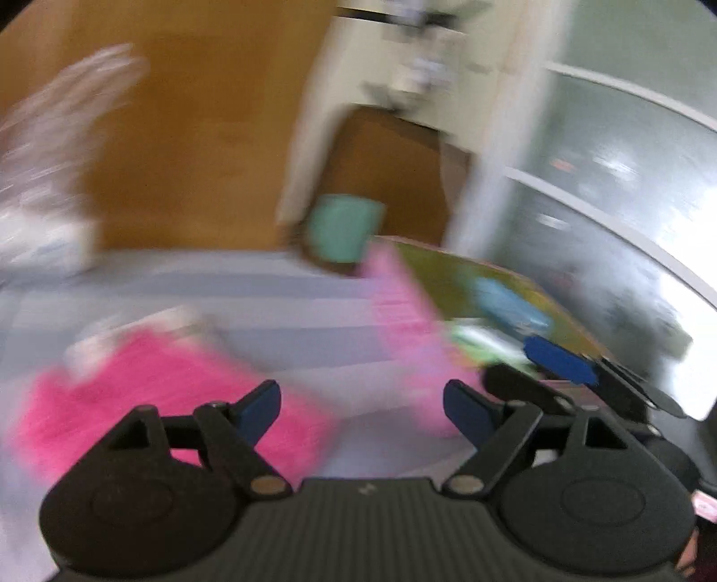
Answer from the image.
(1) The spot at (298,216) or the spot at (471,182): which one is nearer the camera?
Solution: The spot at (298,216)
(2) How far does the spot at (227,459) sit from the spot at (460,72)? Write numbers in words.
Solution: Seventy-eight centimetres
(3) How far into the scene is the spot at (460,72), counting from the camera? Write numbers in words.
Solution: Fifty-eight centimetres
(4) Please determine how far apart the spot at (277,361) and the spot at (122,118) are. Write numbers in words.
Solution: Forty-one centimetres
